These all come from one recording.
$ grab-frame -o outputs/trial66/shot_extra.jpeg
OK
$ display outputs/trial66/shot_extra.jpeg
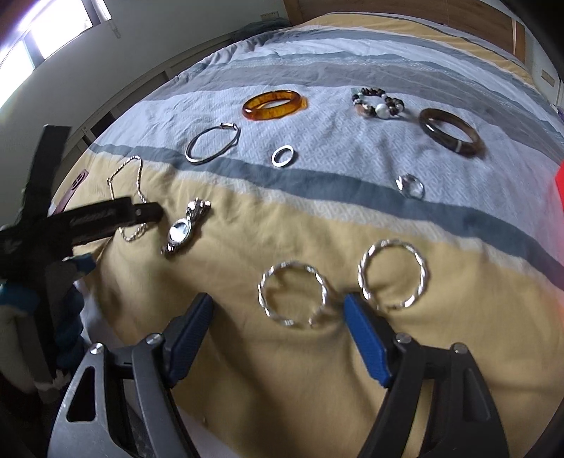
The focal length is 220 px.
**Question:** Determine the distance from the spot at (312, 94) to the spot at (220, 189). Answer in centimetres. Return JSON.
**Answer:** {"estimate_cm": 18.2}

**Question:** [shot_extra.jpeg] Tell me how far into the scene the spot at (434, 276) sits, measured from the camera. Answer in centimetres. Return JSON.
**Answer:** {"estimate_cm": 9.4}

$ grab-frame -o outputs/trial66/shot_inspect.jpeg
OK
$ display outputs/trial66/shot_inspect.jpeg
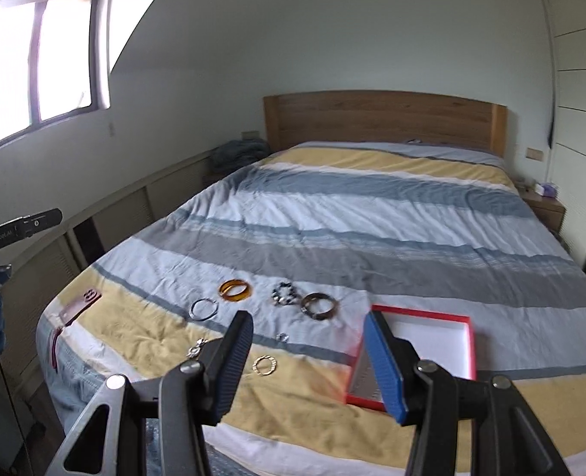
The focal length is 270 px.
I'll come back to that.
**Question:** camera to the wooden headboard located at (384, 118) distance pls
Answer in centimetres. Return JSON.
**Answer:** {"estimate_cm": 166.3}

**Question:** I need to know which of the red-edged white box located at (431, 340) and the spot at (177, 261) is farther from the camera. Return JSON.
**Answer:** {"estimate": "spot at (177, 261)"}

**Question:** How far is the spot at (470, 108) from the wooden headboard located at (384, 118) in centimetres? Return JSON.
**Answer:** {"estimate_cm": 65.4}

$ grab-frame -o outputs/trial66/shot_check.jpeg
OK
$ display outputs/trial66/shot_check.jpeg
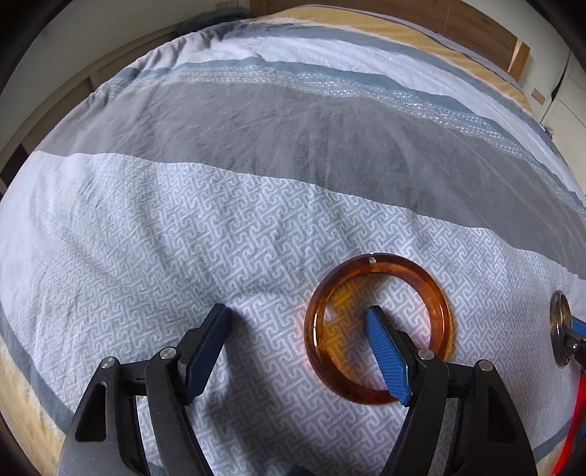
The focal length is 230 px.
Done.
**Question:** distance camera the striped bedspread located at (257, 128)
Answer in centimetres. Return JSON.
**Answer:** {"estimate_cm": 15.3}

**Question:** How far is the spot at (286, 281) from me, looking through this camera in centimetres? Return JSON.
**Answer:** {"estimate_cm": 10.0}

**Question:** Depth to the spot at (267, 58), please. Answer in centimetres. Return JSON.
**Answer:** {"estimate_cm": 26.0}

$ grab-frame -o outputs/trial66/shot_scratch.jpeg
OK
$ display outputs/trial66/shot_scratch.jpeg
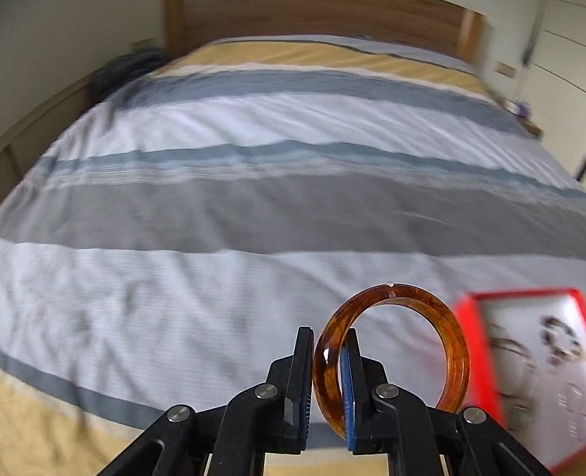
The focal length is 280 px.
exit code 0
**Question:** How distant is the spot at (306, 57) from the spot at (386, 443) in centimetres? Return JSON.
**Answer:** {"estimate_cm": 126.6}

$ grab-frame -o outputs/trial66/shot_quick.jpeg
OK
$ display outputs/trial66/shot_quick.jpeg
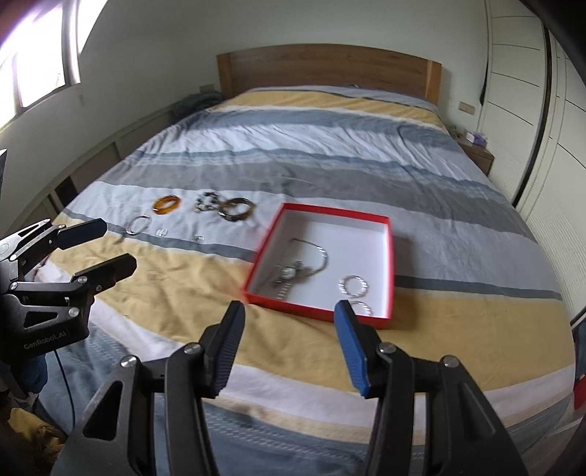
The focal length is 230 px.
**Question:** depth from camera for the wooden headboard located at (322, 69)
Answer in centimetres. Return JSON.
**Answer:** {"estimate_cm": 133.3}

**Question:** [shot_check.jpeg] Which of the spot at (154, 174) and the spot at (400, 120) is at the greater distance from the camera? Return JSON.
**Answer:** {"estimate": "spot at (400, 120)"}

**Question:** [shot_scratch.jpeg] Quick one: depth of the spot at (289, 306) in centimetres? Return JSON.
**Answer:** {"estimate_cm": 26.6}

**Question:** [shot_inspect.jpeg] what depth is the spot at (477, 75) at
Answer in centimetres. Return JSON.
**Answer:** {"estimate_cm": 125.6}

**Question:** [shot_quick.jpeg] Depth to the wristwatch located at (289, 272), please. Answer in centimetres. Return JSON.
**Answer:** {"estimate_cm": 35.3}

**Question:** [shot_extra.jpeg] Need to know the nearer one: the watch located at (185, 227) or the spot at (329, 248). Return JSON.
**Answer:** {"estimate": "spot at (329, 248)"}

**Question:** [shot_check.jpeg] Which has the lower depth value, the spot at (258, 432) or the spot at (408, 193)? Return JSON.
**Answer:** {"estimate": "spot at (258, 432)"}

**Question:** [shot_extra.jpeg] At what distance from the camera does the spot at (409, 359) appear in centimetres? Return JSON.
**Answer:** {"estimate_cm": 5.7}

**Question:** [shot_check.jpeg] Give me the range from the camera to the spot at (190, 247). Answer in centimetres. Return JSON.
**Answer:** {"estimate_cm": 10.4}

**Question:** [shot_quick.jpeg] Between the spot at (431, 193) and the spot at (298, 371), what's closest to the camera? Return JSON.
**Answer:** {"estimate": "spot at (298, 371)"}

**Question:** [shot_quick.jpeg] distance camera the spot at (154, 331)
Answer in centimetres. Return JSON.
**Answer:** {"estimate_cm": 28.0}

